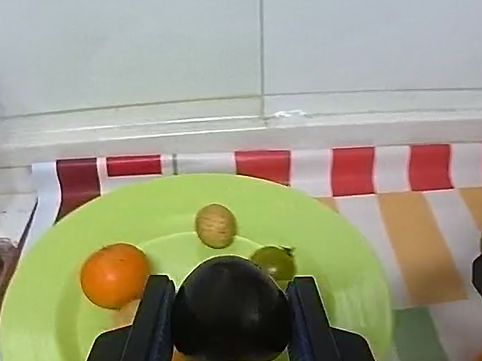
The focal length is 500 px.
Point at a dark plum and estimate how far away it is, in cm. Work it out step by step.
Position in the image: (232, 317)
Endpoints: (173, 310), (290, 310)
Apparent span = 290 - 173 = 117 px
Actual span ≈ 2.7 cm
Distance = focal length * actual span / apparent span = 500 * 2.7 / 117 = 11.5 cm
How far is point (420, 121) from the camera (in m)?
0.37
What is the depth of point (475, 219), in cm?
33.2
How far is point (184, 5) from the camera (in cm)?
32.2
